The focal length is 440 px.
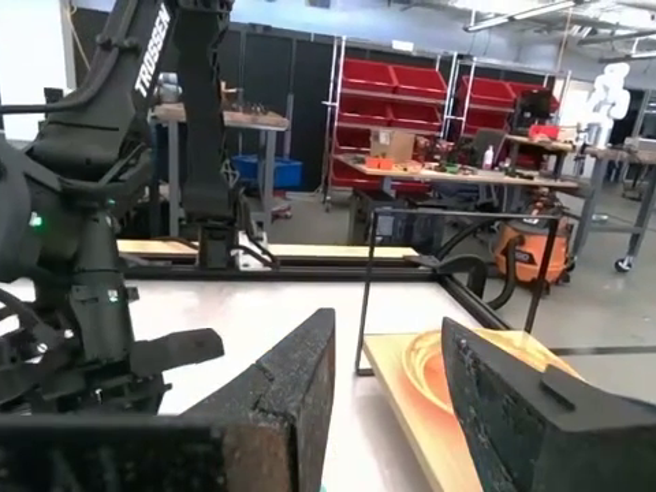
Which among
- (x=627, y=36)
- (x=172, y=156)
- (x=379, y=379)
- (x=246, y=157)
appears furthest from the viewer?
(x=627, y=36)

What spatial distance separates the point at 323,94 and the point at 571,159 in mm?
2144

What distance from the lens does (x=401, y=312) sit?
23.96 inches

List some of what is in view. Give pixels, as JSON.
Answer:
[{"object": "shelf", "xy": [448, 424]}]

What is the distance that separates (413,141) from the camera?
324.6 cm

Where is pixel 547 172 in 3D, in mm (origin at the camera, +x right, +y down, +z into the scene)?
(1736, -578, 3456)

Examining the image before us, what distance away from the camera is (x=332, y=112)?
3.742 metres

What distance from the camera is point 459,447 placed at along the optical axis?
1.004 feet

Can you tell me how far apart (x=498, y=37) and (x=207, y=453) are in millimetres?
5371

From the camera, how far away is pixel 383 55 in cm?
392.5

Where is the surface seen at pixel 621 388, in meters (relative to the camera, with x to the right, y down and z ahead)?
(1.269, 0.618, 1.870)

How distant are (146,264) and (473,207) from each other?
3.146 metres

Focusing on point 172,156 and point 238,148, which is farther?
point 238,148

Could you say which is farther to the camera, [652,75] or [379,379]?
[652,75]

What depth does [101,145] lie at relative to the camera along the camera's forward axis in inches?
11.50

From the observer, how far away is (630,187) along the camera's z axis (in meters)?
4.571

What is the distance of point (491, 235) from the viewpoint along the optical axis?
130.64 inches

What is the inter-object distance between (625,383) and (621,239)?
85.56 inches
